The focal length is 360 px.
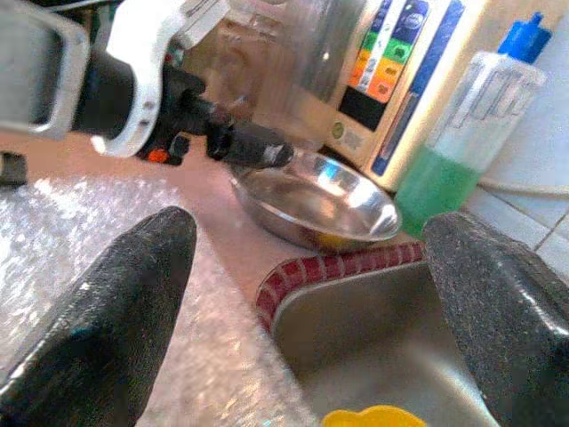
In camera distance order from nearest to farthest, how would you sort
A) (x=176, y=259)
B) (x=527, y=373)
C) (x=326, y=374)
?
1. (x=527, y=373)
2. (x=176, y=259)
3. (x=326, y=374)

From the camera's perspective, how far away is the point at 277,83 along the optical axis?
1.415ft

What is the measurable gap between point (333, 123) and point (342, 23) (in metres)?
0.109

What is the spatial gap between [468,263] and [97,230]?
0.176 metres

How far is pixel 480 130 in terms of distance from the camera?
302 millimetres

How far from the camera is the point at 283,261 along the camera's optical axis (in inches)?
9.70

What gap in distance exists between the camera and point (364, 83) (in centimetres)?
39.7

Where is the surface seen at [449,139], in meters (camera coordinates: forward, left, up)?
(0.317, -0.146, 0.062)

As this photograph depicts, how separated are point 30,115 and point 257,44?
0.959 ft

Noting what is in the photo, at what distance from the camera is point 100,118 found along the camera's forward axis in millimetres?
179

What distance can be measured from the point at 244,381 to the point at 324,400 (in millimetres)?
214

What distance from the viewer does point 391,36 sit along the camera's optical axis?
0.368m

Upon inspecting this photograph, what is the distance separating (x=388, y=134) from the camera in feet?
1.222

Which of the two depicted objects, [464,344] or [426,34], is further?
[426,34]

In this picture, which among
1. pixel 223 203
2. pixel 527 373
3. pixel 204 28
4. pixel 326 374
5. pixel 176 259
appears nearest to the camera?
pixel 527 373

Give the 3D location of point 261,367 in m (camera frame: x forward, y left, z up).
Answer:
(0.145, 0.010, -0.065)

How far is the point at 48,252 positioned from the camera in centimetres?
16.5

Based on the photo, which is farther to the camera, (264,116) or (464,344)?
(264,116)

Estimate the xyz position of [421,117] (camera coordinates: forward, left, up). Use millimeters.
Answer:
(345, -132, 88)

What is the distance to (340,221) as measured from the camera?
0.313m

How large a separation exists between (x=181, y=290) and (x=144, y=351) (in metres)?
0.023

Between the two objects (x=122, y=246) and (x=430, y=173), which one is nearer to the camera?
(x=122, y=246)

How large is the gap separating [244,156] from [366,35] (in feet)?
0.846
